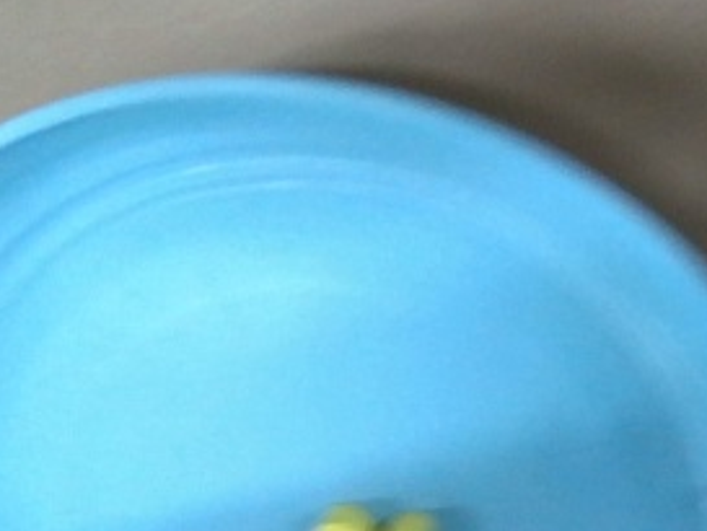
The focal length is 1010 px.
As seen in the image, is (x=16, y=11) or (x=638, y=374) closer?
(x=638, y=374)

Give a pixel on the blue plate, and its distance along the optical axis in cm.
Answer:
(1, 374), 20.0 cm

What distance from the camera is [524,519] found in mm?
187

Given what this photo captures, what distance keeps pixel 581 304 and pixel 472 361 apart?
0.079ft

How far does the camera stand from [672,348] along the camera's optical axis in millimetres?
160

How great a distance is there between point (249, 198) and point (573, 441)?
0.235ft

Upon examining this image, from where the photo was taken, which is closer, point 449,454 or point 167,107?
point 167,107

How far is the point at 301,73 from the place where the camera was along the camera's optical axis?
0.18 metres

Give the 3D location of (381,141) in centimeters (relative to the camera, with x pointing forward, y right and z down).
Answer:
(15.9, 0.5, -1.9)

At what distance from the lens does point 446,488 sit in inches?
7.43

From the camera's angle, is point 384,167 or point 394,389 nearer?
point 384,167

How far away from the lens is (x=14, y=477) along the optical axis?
207mm

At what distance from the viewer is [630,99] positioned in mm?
168

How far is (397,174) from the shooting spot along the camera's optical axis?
6.49 inches

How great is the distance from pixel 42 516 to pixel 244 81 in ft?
0.34

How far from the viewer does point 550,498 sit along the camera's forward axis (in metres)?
0.18

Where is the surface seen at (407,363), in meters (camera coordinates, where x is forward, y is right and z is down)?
(0.183, 0.010, 0.018)

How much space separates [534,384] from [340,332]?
3.6 centimetres
